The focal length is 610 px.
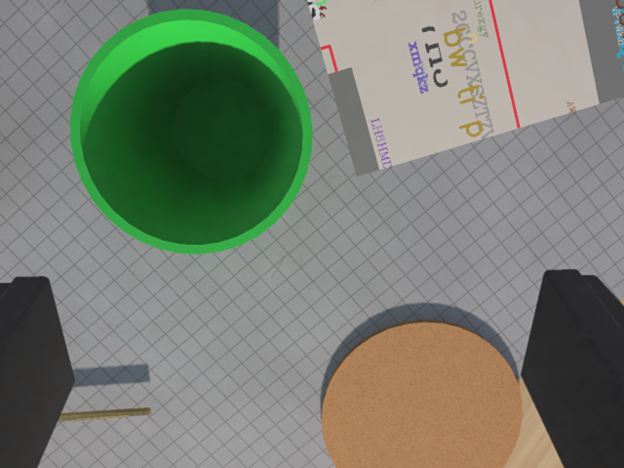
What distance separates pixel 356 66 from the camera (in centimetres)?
27.6

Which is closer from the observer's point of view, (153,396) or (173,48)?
(173,48)

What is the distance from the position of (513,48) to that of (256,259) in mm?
153

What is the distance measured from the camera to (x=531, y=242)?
29.5 centimetres

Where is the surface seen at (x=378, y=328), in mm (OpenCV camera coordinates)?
(33, 46, 300)

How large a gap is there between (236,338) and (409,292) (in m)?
0.088

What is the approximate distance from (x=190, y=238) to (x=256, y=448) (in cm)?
15.8

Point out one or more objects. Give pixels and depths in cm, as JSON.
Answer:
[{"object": "coaster", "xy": [421, 401], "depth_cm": 30.4}, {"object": "cup", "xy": [191, 132], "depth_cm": 27.4}]

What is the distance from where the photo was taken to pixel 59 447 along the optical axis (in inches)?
11.99

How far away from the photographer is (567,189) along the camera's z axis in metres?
0.291

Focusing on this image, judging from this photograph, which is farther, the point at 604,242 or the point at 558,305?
the point at 604,242

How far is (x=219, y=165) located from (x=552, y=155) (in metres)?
0.155

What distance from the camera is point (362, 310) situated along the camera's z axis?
0.977 ft

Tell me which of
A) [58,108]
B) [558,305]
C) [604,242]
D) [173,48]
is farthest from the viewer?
[604,242]

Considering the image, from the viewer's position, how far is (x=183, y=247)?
7.42 inches

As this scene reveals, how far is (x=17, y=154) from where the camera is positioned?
277 mm

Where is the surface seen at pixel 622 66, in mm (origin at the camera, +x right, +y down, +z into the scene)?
(142, -76, 281)

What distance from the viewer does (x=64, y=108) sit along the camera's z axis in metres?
0.274
